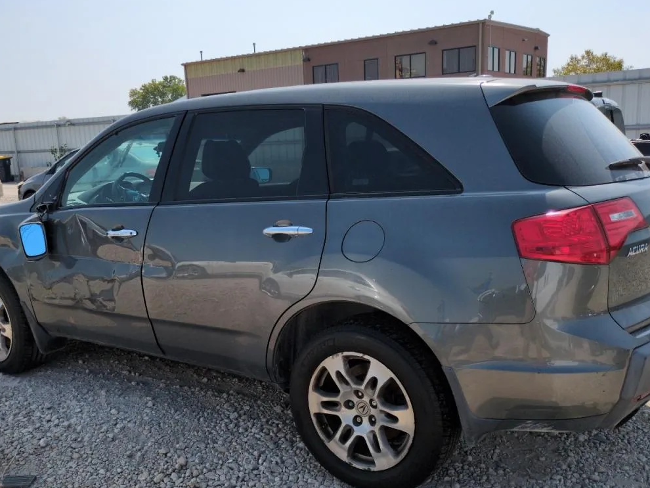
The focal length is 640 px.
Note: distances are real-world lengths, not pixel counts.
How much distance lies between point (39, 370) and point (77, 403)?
790 mm

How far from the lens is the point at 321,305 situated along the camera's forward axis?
114 inches

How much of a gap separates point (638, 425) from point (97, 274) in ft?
10.3

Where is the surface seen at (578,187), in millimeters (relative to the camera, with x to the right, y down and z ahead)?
(975, -216, 2496)

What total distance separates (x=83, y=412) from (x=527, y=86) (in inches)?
120

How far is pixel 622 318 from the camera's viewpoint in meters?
2.48

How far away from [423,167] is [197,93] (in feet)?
141

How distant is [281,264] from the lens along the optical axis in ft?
9.60

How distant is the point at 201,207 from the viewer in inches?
129

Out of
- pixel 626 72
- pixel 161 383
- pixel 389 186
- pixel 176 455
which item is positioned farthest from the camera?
pixel 626 72

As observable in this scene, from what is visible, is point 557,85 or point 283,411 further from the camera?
point 283,411

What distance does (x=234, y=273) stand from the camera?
122 inches

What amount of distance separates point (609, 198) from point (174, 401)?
269 centimetres

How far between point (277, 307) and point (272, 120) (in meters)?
0.95

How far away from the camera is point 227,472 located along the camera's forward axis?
308cm

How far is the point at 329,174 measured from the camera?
9.58 feet

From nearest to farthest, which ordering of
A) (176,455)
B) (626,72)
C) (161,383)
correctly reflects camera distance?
(176,455) < (161,383) < (626,72)

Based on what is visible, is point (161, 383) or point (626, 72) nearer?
point (161, 383)

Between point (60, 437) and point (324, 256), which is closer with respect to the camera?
point (324, 256)

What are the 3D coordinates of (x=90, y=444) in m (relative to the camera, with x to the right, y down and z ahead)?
(-1.28, 1.09, 3.39)

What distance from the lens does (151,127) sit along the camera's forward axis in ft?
12.1

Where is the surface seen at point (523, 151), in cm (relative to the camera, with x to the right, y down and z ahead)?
(78, -36, 255)

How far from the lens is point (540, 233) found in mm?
2374
